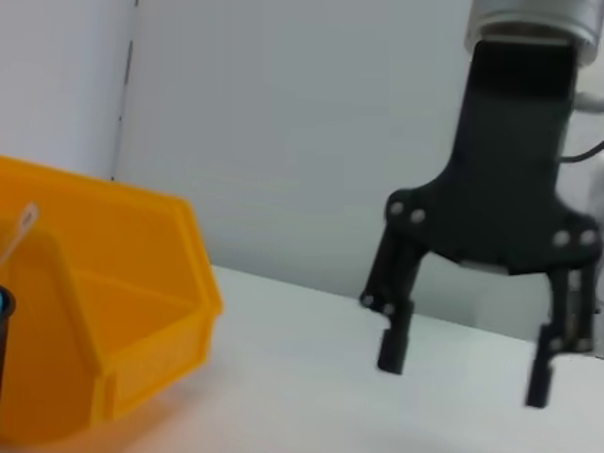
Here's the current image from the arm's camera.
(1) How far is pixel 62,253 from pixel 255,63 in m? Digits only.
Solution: 0.483
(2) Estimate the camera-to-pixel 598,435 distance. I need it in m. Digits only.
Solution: 0.603
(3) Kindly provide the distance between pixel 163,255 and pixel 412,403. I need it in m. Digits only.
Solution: 0.201
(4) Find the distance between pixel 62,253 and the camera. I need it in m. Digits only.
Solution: 0.407
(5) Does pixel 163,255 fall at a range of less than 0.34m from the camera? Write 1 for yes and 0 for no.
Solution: 0
